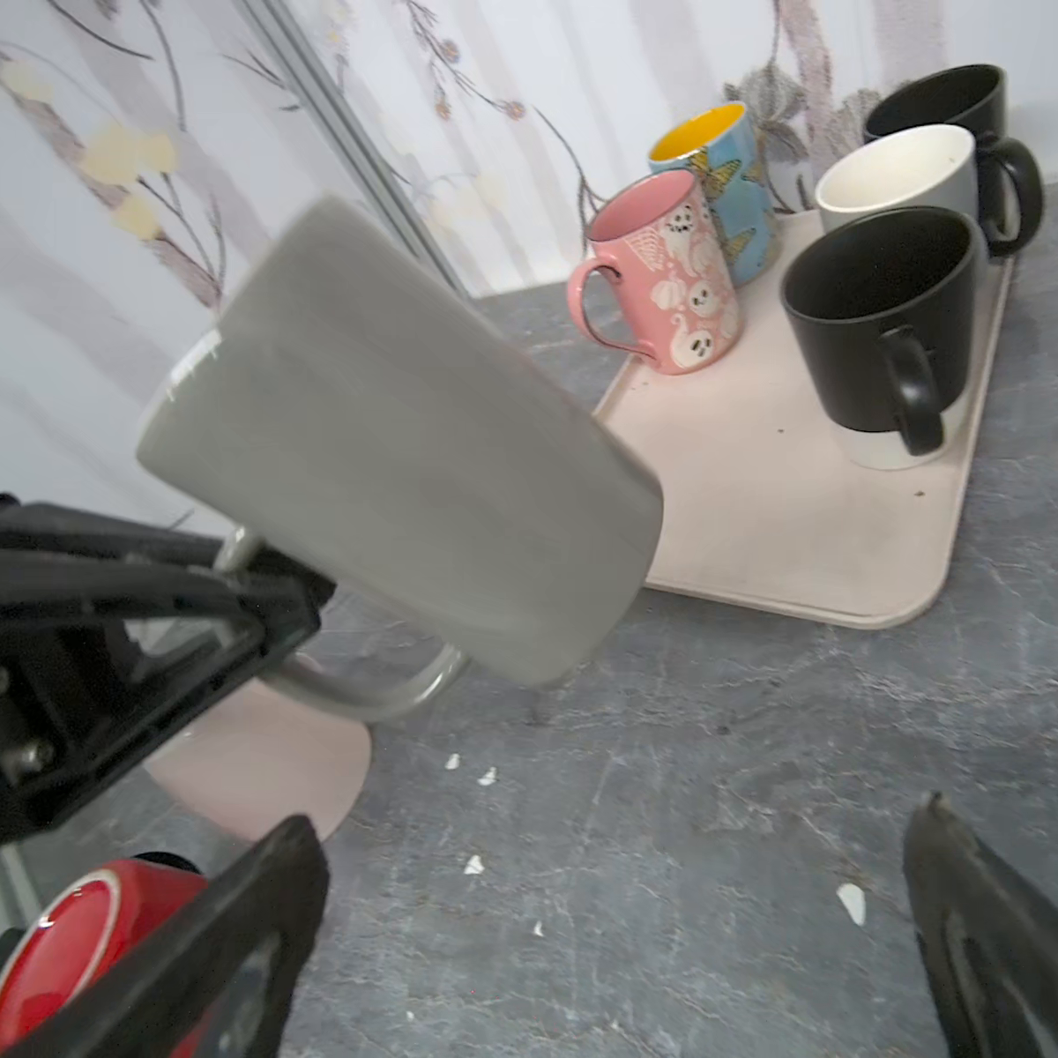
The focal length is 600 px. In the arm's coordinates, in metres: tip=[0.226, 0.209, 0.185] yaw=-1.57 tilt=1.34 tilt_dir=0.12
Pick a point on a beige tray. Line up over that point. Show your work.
Beige tray: at (797, 534)
Going straight down, the gripper lands at: (846, 1042)
Gap right in the picture ~ 0.036 m, ignoring height (the point only appears left of the landing spot because of the viewpoint)
Gap up in the picture ~ 0.203 m
Picture right, in the arm's axes = (cos(yaw), sin(yaw)) = (cos(-1.57), sin(-1.57)) = (0.001, -1.000)
Picture up, in the arm's axes = (-sin(yaw), cos(yaw)) = (1.000, 0.001)
Move = gap right * picture right + gap up * picture up = 0.036 * (0.001, -1.000) + 0.203 * (1.000, 0.001) = (0.203, -0.036) m
Target = tip + move = (0.226, 0.209) + (0.203, -0.036) = (0.429, 0.173) m
Distance to move = sqrt(0.203**2 + (-0.036)**2) = 0.206 m
Lined up to begin with (within 0.02 m)? 0.206 >= 0.02, so no
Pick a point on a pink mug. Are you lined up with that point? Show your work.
Pink mug: at (656, 255)
Going straight down, the gripper lands at: (846, 1042)
Gap right in the picture ~ 0.009 m, ignoring height (the point only appears left of the landing spot because of the viewpoint)
Gap up in the picture ~ 0.378 m
Picture right, in the arm's axes = (cos(yaw), sin(yaw)) = (cos(-1.57), sin(-1.57)) = (0.001, -1.000)
Picture up, in the arm's axes = (-sin(yaw), cos(yaw)) = (1.000, 0.001)
Move = gap right * picture right + gap up * picture up = 0.009 * (0.001, -1.000) + 0.378 * (1.000, 0.001) = (0.378, -0.009) m
Target = tip + move = (0.226, 0.209) + (0.378, -0.009) = (0.604, 0.200) m
Distance to move = sqrt(0.378**2 + (-0.009)**2) = 0.378 m
Lined up (within 0.02 m)? 0.378 >= 0.02, so no
